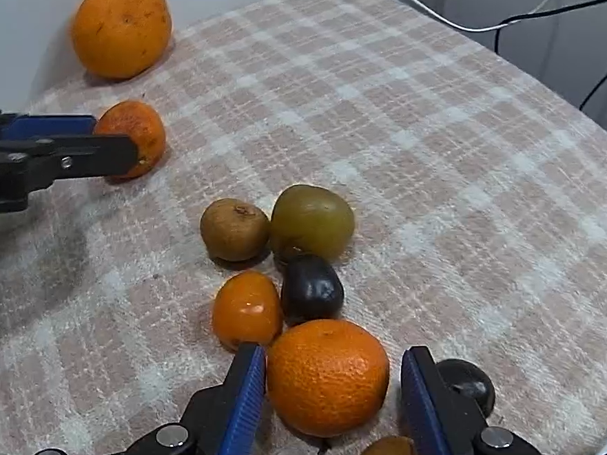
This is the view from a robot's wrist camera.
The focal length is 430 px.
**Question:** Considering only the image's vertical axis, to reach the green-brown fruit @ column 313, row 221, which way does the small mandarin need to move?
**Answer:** up

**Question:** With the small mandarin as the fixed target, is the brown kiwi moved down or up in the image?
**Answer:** down

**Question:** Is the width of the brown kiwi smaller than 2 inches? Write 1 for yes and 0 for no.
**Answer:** 1

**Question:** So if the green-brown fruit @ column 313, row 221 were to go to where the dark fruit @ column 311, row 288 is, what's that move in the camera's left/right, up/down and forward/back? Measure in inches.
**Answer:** 0.0 left, then 0.9 down, then 0.4 back

